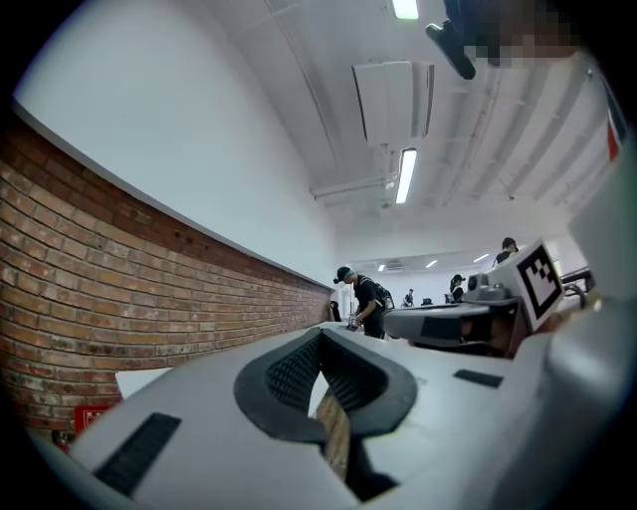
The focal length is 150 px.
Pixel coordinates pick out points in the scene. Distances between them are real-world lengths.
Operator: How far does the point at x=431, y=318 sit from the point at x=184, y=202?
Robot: 0.91 meters
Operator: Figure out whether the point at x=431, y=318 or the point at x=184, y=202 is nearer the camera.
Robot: the point at x=431, y=318
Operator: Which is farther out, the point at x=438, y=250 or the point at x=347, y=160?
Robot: the point at x=438, y=250
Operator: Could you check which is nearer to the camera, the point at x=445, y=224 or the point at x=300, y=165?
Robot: the point at x=300, y=165
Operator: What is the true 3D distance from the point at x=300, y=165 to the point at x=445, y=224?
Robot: 3.70 meters
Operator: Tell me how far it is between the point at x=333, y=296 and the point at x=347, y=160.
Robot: 2.83 meters
